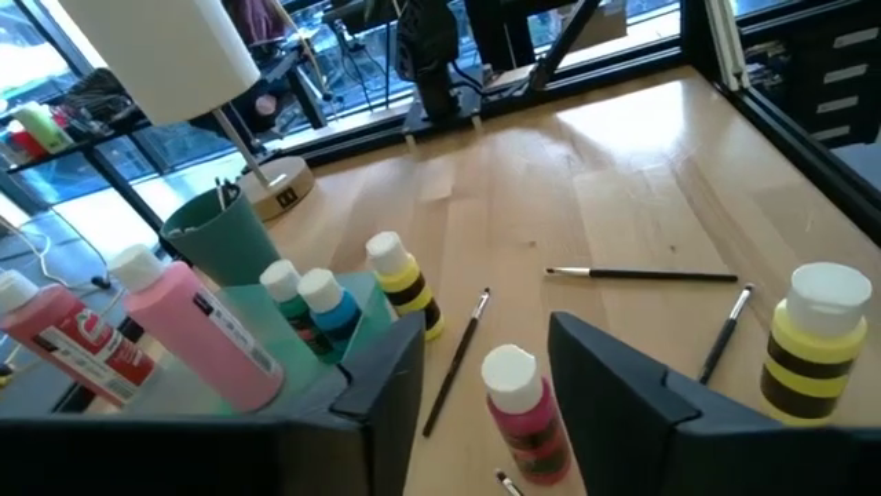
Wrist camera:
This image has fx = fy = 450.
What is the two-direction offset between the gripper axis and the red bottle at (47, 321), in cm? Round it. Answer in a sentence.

It's 33 centimetres left and 12 centimetres down in the gripper's frame.

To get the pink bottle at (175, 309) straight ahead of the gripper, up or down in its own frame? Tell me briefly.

The gripper should go down.

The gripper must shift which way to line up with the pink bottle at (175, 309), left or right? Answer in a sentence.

To center on the pink bottle at (175, 309), the arm must translate left.

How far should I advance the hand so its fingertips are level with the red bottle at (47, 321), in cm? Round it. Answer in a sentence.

The red bottle at (47, 321) lies ahead of the gripper tips, along the gripper axis, by 22 centimetres.

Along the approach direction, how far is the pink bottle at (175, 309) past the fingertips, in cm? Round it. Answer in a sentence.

The forward distance from the fingertips along the gripper's pointing direction to the pink bottle at (175, 309) is 18 centimetres.

